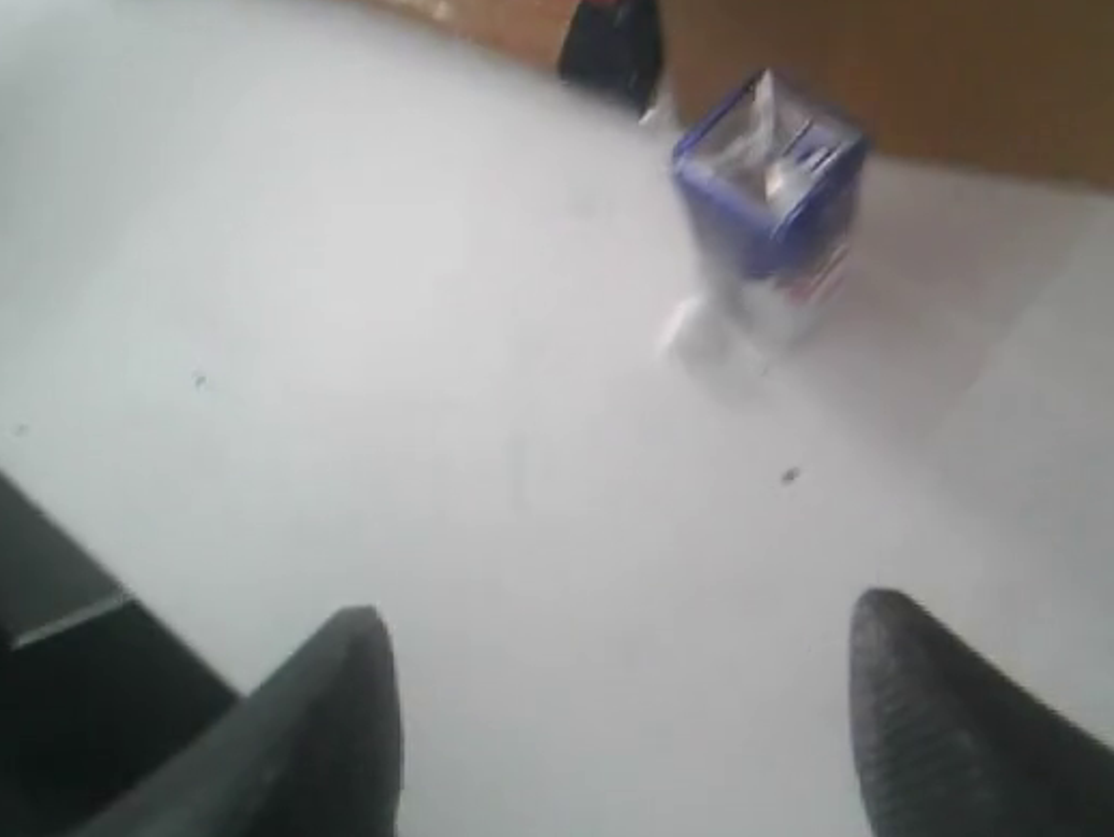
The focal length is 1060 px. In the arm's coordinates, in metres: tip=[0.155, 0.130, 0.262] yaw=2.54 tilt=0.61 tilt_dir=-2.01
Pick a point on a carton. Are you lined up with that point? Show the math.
Carton: pixel (770, 175)
Where the gripper would land if it went straight down: (671, 677)
Gap right in the picture ≈ 0.032 m
Gap up in the picture ≈ 0.143 m
Picture right, in the arm's axes = (cos(yaw), sin(yaw)) = (cos(2.54), sin(2.54)) = (-0.824, 0.566)
Picture up, in the arm's axes = (-sin(yaw), cos(yaw)) = (-0.566, -0.824)
Move = gap right * picture right + gap up * picture up = 0.032 * (-0.824, 0.566) + 0.143 * (-0.566, -0.824) = (-0.107, -0.100) m
New position = tip + move = (0.155, 0.130) + (-0.107, -0.100) = (0.048, 0.030) m
Length of the move = sqrt((-0.107)^2 + (-0.100)^2) = 0.146 m
Lined up (within 0.02 m)? 0.146 >= 0.02, so no
